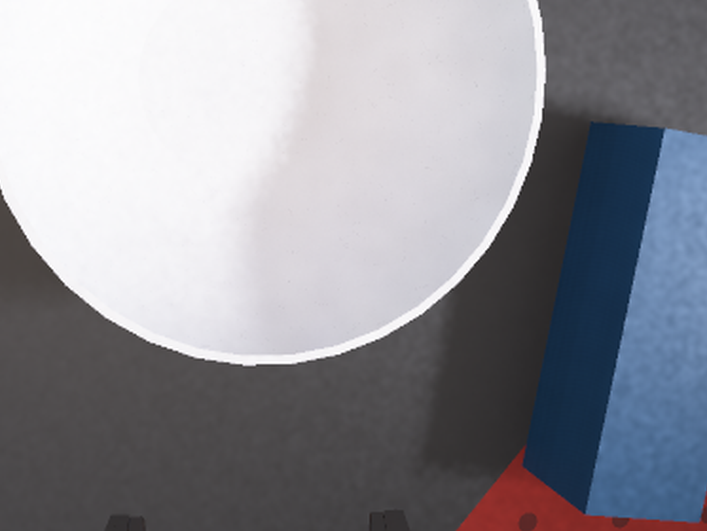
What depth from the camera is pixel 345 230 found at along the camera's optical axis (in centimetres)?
39.5

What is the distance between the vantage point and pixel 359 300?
373mm

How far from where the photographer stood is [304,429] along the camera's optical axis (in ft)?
1.403

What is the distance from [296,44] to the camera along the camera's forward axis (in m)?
0.394

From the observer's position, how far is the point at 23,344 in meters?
0.386

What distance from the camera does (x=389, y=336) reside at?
17.01 inches

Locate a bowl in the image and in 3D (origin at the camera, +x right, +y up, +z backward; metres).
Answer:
(260,69), at (-0.035, 0.074, -0.392)

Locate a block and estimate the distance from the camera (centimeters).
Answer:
(649,319), 40.7 centimeters

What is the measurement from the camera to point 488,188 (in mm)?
373

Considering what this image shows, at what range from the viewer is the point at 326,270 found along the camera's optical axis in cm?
38.6
